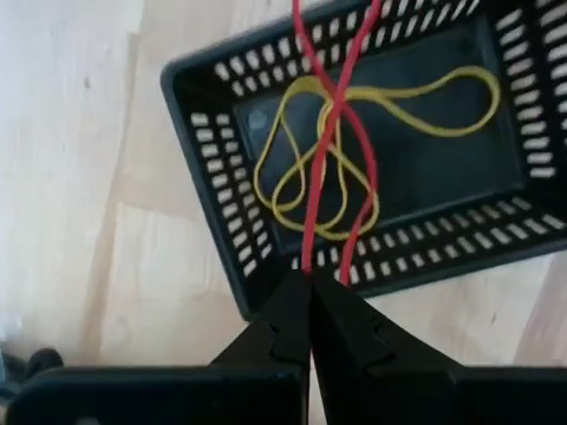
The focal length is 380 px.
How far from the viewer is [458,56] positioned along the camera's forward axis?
0.191 m

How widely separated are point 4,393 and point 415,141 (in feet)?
0.950

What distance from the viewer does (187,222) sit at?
22.1 cm

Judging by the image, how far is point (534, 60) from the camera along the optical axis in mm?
167

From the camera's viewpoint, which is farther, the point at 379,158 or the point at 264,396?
the point at 379,158

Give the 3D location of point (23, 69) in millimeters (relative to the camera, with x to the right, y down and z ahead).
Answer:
(-150, -82, 213)

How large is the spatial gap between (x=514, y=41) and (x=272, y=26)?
0.111 metres

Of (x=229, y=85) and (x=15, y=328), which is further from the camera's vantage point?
(x=15, y=328)

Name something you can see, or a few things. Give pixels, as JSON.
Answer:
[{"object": "red rubber band", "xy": [325, 141]}, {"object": "black mesh tray", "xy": [242, 266]}]

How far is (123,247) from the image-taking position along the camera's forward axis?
22.7 cm

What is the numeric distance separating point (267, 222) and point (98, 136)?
110 millimetres

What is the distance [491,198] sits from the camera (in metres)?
0.199

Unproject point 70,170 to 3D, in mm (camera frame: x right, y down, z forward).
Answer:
(-127, -25, 222)

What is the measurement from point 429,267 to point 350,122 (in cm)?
8.3

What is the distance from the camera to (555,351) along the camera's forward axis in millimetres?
214

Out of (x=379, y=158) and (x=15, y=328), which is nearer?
(x=379, y=158)

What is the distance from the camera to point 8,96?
0.712 ft

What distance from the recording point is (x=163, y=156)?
215 millimetres
